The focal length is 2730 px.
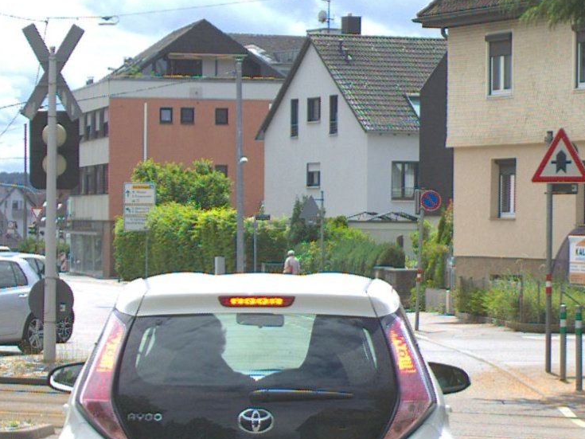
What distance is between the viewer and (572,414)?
29.4 meters

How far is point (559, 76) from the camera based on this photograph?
60.3m

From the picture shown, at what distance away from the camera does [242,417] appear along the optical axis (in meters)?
10.2

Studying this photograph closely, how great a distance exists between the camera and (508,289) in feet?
195

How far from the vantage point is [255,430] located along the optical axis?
1020 centimetres

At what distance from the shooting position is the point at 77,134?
3556 cm

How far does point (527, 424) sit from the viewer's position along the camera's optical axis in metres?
27.9

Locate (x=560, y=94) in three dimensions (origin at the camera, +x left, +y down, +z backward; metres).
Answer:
(-5.93, -2.75, -60.41)

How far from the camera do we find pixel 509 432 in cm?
2641

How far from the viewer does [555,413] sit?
96.7 ft
